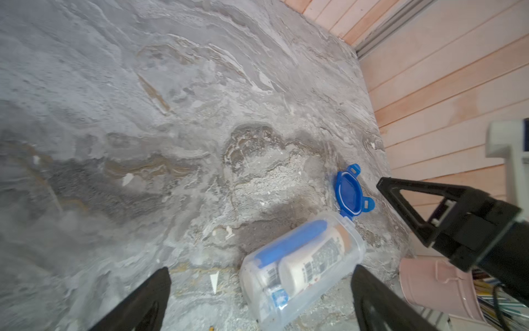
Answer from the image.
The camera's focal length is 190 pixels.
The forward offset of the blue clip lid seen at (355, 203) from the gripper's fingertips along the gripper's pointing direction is 238 millimeters.
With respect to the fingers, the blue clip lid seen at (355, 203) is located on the right.
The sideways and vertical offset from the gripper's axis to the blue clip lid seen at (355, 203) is 192 millimeters right and 136 millimeters down.
